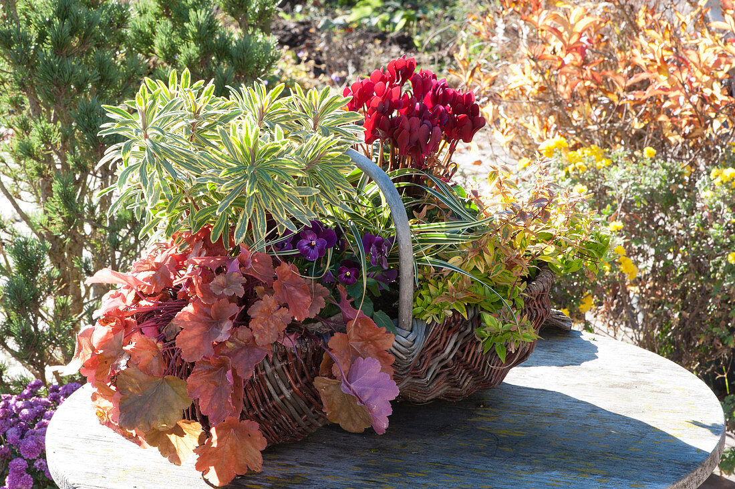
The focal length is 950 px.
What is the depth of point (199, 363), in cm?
105.1
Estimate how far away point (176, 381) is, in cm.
105.3
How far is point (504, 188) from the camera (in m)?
1.299
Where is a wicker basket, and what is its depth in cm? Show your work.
Location: (411, 350)
Endpoints: (203, 423), (550, 282)
Span in the image = sqrt((550 - 203)^2 + (423 - 282)^2) = 375 px
Actual span: about 44.7 cm
Depth = focal length * actual span / span in the image = 950 * 44.7 / 375 = 113.2 cm
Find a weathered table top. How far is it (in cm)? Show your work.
Location: (463, 439)
Endpoints: (51, 465), (720, 414)
Span in the image = sqrt((720 - 51)^2 + (465 - 414)^2) = 671 px
Actual span: about 84.4 cm
Depth = focal length * actual span / span in the image = 950 * 84.4 / 671 = 119.5 cm
